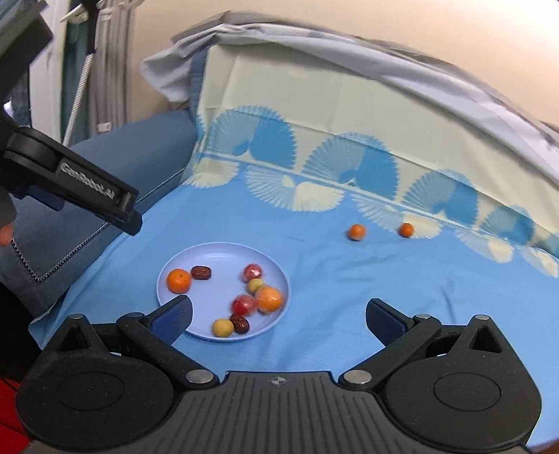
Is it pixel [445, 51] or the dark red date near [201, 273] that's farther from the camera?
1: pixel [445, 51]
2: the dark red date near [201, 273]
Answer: 1
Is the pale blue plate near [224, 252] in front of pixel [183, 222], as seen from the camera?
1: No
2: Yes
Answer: 2
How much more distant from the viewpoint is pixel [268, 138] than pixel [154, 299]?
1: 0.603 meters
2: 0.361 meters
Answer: 2
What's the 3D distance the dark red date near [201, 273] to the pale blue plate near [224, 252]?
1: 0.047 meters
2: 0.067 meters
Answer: 2
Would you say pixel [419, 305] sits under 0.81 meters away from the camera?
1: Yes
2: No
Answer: 1
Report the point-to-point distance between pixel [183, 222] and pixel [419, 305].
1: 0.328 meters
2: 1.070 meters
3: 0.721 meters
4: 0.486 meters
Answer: 4
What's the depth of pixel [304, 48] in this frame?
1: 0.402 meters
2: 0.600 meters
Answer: 2
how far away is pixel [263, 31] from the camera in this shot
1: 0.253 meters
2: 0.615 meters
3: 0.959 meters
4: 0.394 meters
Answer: 2
